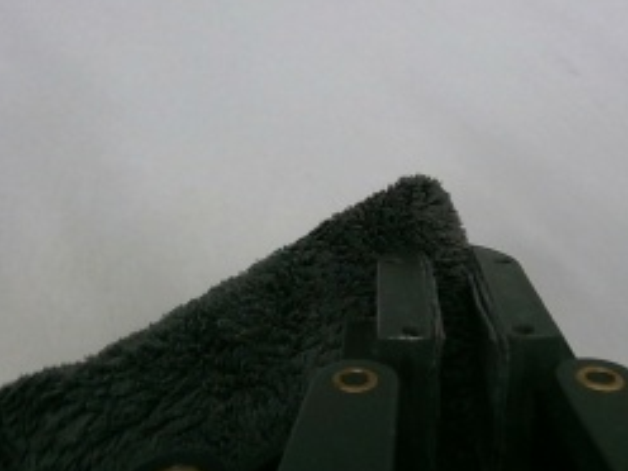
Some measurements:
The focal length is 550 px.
How far back from the lens is point (231, 360)? Answer: Approximately 9.3 cm.
How far back from the lens is point (100, 62)? Answer: Approximately 21.4 cm.
How far back from the lens is point (148, 173)? Answer: Approximately 18.1 cm.
How far back from the lens is point (446, 165)? Answer: Approximately 16.2 cm.
How far back from the lens is point (127, 416)? Answer: Approximately 8.9 cm.
How far back from the lens is point (571, 330)? Answer: Approximately 12.8 cm.
